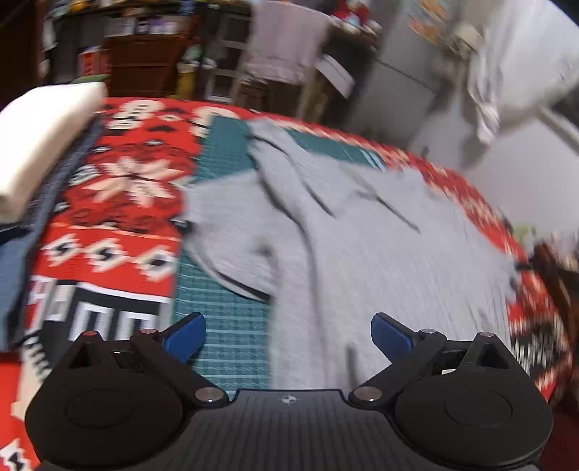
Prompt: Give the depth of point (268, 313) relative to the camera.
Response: Roughly 18.4 centimeters from the viewpoint.

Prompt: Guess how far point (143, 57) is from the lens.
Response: About 113.3 centimeters from the camera.

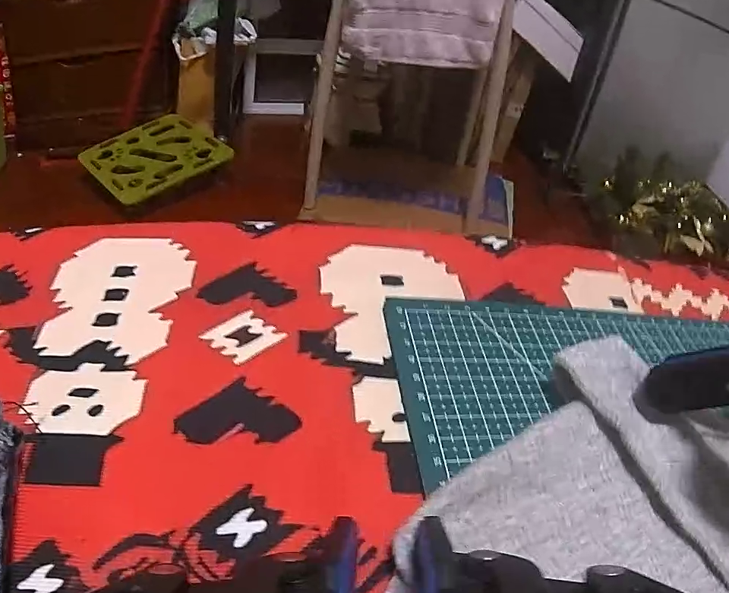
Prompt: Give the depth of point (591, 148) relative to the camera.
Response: Roughly 148.0 centimeters from the viewpoint.

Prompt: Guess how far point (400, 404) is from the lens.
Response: About 21.6 centimeters from the camera.

